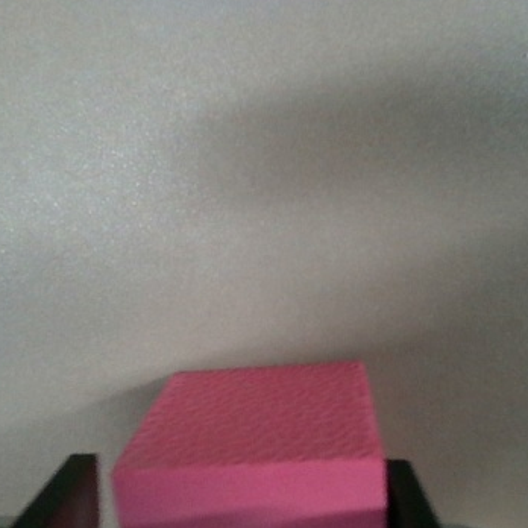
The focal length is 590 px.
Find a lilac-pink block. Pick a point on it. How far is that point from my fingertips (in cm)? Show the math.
Where the fingertips would meet: at (239, 497), depth ≈ 16.4 cm
Lilac-pink block: at (249, 477), depth ≈ 12.8 cm
Ahead = object depth - fingertip depth = 12.8 - 16.4 = -3.6 cm
Right of the fingertips ≈ 0.4 cm
Down from the fingertips ≈ -1.8 cm
Distance = √(ahead² + right² + down²) = √((-3.6)² + 0.4² + (-1.8)²) = 4.0 cm
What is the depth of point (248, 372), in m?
0.180
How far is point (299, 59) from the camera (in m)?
0.164
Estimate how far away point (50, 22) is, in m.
0.166
